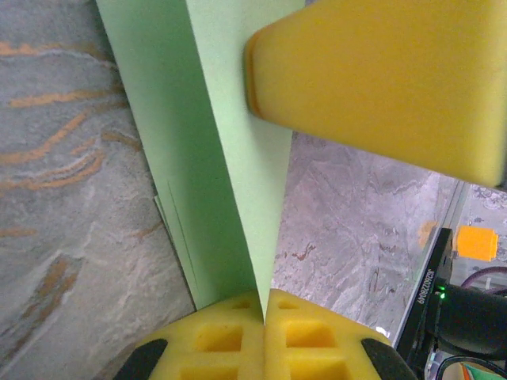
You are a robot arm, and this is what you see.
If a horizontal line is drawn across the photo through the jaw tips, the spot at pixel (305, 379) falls below it.
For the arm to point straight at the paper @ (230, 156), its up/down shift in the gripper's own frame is 5.2 centimetres up.
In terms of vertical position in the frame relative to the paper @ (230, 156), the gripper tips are further down.
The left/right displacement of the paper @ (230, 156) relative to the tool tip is 0.6 centimetres left.
